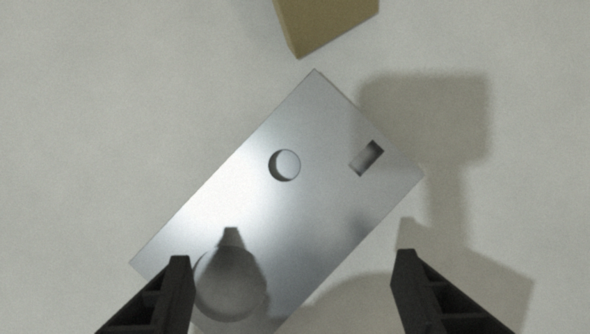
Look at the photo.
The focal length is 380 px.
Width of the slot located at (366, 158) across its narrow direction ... 8 millimetres
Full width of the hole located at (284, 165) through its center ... 16 millimetres
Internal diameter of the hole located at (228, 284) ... 37 millimetres
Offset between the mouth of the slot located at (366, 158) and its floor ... 12 millimetres
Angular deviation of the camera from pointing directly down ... 1 deg
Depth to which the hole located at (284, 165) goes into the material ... 16 millimetres
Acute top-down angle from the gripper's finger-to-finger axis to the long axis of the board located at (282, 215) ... 45 deg
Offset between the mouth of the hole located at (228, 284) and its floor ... 6 millimetres
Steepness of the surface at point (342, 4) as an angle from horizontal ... 63 deg
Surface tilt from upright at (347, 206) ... 90 deg
